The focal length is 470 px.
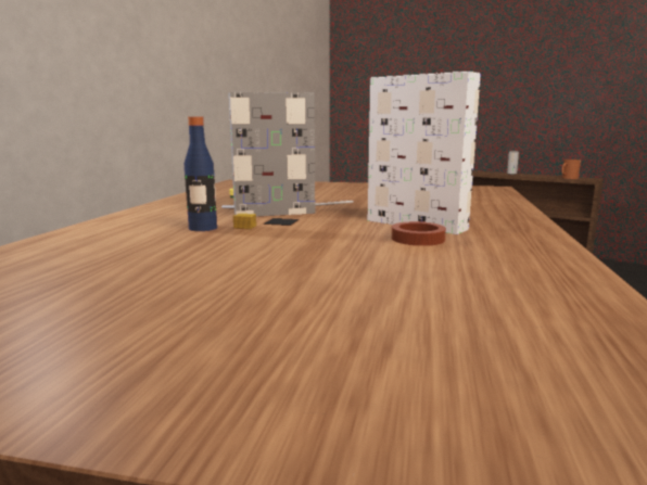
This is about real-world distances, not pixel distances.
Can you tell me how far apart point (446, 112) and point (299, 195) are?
0.404 metres

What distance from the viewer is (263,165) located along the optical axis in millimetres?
1111

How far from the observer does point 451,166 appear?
93.1 centimetres

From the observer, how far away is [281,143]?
110.9 cm

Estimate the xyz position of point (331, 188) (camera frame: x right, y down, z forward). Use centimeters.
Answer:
(2.8, -18.5, 160.7)

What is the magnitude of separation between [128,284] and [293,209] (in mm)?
545

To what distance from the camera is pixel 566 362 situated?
44.9cm

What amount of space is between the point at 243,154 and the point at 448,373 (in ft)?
2.610

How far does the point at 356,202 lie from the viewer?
1.330 meters

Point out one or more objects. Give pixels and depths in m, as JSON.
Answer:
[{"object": "block", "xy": [244, 220], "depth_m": 1.000}, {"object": "bottle", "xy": [200, 180], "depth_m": 0.959}, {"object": "box", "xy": [273, 152], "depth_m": 1.109}]

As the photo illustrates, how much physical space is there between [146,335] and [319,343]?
187mm

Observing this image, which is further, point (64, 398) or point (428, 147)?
point (428, 147)

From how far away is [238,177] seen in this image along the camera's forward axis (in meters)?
1.103

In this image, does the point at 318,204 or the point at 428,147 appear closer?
the point at 428,147

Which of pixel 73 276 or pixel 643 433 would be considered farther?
pixel 73 276

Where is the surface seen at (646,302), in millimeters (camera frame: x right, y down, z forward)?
(410, 76, 597)

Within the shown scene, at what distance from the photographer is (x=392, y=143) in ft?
3.294

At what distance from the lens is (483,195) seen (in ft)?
4.722
